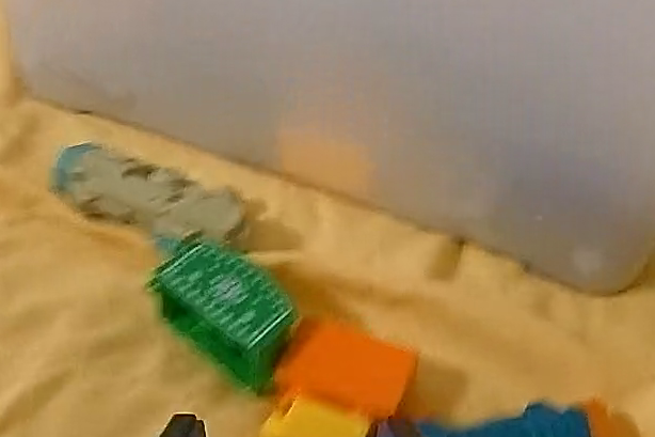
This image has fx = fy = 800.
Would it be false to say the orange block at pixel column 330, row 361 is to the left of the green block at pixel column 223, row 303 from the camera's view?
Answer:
yes
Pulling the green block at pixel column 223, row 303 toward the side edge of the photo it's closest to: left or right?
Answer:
left
